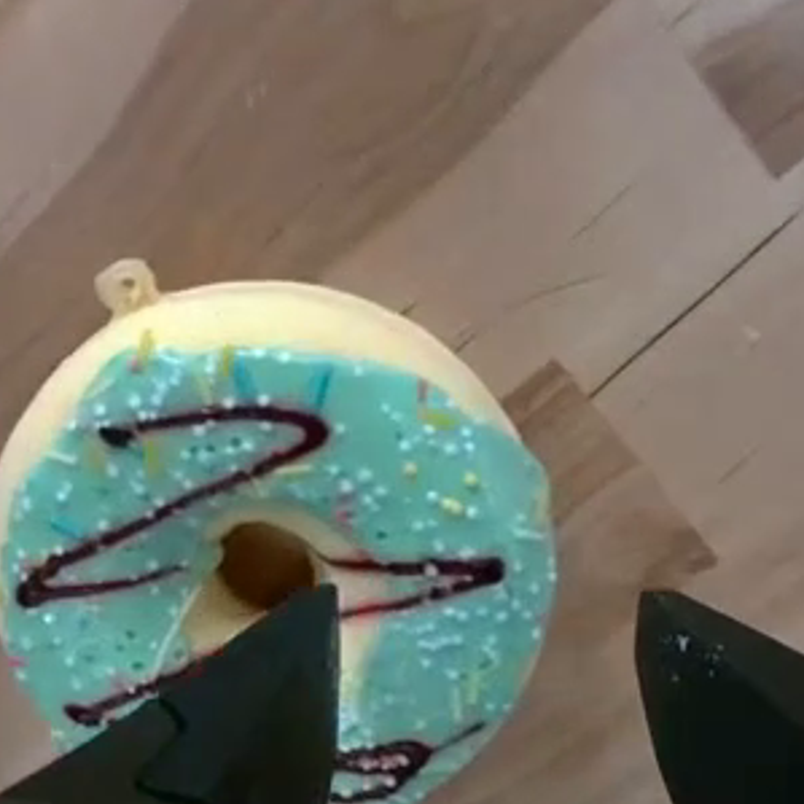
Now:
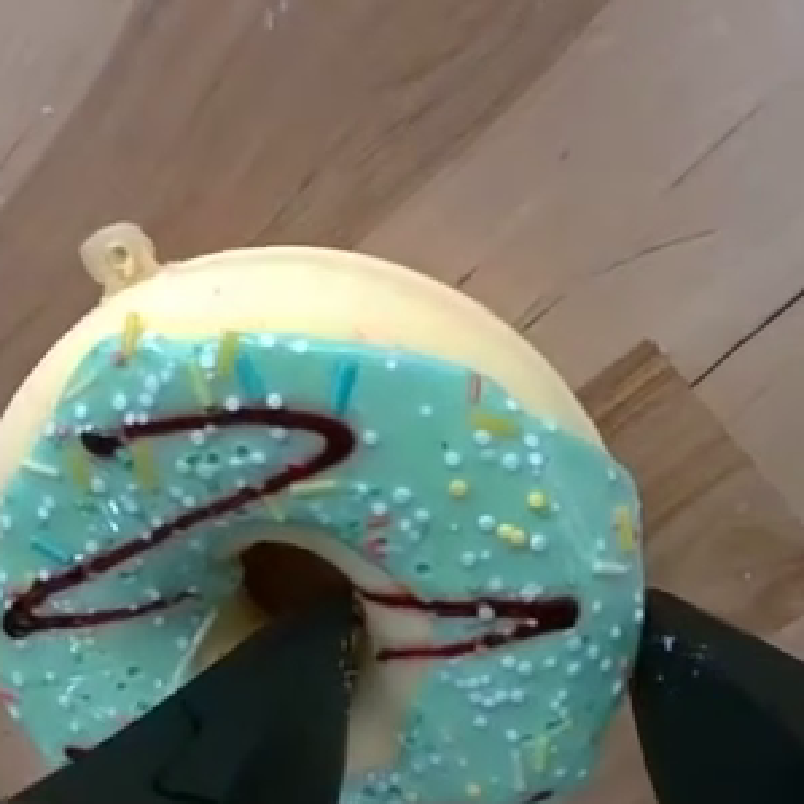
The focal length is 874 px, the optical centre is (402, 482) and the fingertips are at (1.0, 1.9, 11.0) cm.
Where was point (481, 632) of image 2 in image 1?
[427, 587]
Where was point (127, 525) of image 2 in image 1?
[134, 505]
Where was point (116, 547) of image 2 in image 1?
[124, 524]
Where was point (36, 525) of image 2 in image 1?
[55, 507]
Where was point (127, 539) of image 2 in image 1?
[134, 517]
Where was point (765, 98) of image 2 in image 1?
[636, 177]
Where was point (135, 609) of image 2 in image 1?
[136, 579]
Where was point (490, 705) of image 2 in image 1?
[435, 650]
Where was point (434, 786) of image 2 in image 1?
[387, 723]
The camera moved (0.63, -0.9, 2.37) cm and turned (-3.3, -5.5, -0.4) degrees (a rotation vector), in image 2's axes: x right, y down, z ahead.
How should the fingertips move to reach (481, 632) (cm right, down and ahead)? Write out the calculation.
In image 1: (427, 587)
Lens distortion: small
With the camera's turn undone = (427, 587) rotated by (3.3, 5.5, 0.4) degrees = (511, 537)
Parallax in y = 537 - 632 = -95 px
Pixels from centre = 537 - 482 = 55 px
Depth = (focal length * move down - pixels from centre * move ahead) / parallax = (874 * (-0.9) - 55 * 2.37) / (-95) = (-786.6 - 130.35) / (-95) = -916.95 / (-95) = 9.7 cm
Right of the camera = (x - centre x) * depth / focal length = (481 - 402) * 9.7 / 874 = 0.9 cm
Down from the camera = (y - centre y) * depth / focal length = (632 - 482) * 9.7 / 874 = 1.7 cm
From the fingertips = (right, down, depth) - fingertips = (0.9, 1.7, 9.7) - (1.0, 1.9, 11.0) = (-0.1, -0.2, -1.3) cm
Is that point where the fingertips would close? yes
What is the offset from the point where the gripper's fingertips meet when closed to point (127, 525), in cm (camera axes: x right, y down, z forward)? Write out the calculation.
In image 1: (134, 505)
Lens distortion: small
With the camera's turn undone = (134, 505) rotated by (3.3, 5.5, 0.4) degrees = (223, 453)
Parallax in x = 223 - 127 = 96 px
Pixels from centre = 223 - 402 = -179 px
Depth = (focal length * move right - pixels from centre * move ahead) / parallax = (874 * 0.63 - (-179) * 2.37) / 96 = (550.62 - (-424.23)) / 96 = 974.85 / 96 = 10.2 cm
Right of the camera = (x - centre x) * depth / focal length = (127 - 402) * 10.2 / 874 = -3.2 cm
Down from the camera = (y - centre y) * depth / focal length = (525 - 482) * 10.2 / 874 = 0.5 cm
From the fingertips = (right, down, depth) - fingertips = (-3.2, 0.5, 10.2) - (1.0, 1.9, 11.0) = (-4.2, -1.4, -0.8) cm
Is that point where the fingertips would close? maybe
